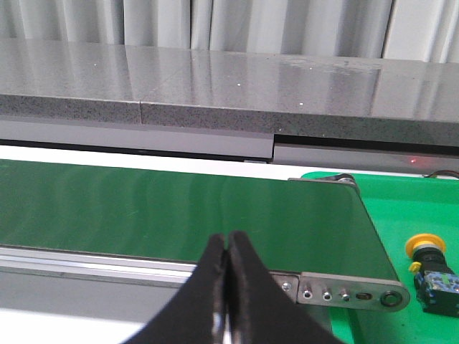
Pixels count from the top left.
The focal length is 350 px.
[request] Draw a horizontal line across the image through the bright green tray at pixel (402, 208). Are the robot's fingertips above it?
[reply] no
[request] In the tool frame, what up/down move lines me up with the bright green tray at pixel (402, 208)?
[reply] down 13.8 cm
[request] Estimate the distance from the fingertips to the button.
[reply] approximately 27.1 cm
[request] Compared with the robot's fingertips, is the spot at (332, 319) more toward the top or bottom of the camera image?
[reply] bottom
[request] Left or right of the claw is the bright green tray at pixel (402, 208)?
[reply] right
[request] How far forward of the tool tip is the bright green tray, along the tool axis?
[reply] approximately 29.6 cm
